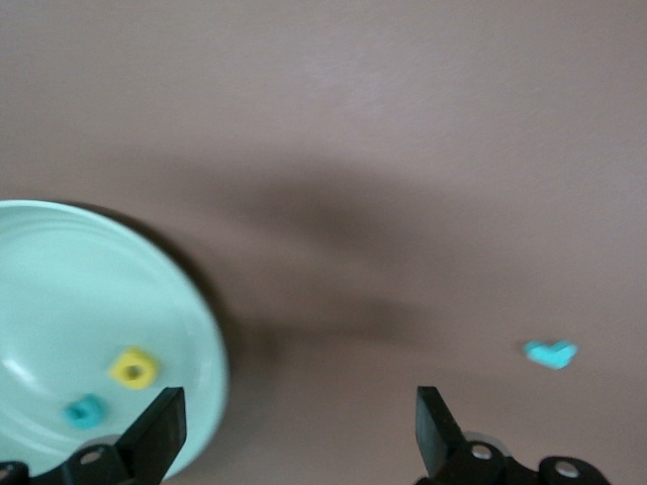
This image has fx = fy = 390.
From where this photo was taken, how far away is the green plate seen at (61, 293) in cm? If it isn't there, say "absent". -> 24.1
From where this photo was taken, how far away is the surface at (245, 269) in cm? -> 23.8
